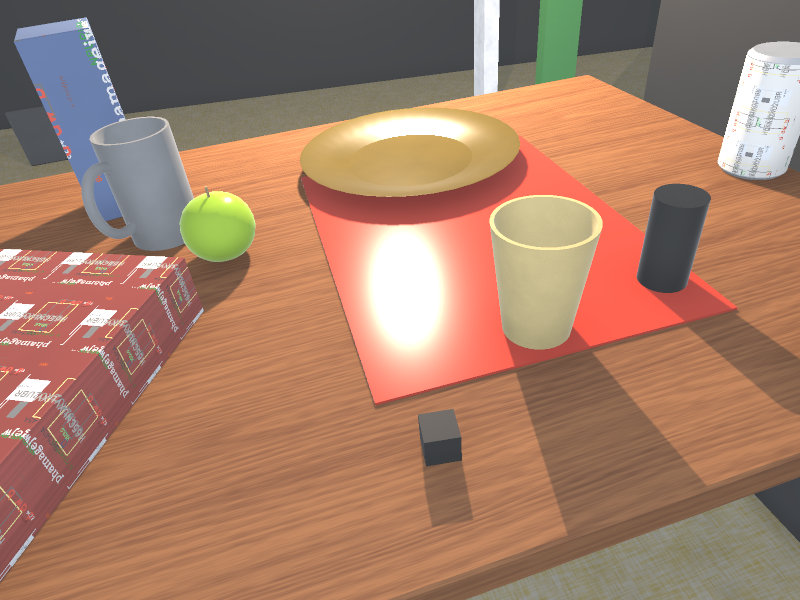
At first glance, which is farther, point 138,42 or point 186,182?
point 138,42

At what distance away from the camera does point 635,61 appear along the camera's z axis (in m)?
2.91

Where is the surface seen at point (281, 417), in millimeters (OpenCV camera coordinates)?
(-81, 80, 387)

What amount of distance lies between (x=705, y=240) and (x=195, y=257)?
0.48m

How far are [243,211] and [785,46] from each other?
0.55 m

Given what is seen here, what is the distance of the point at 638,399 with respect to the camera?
14.71 inches

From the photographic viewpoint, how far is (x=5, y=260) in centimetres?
47.6

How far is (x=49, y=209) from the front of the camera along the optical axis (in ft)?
2.23

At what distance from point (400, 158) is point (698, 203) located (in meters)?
0.37

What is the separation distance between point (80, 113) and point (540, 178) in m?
0.49

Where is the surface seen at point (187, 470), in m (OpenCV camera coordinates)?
(-0.134, 0.108, 0.358)

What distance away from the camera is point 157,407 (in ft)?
1.32

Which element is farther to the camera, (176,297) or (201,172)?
(201,172)

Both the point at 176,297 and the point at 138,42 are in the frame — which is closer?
the point at 176,297

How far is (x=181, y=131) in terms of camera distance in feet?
8.63

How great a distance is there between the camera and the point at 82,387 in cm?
35.8

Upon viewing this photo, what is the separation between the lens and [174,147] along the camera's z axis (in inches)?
21.77
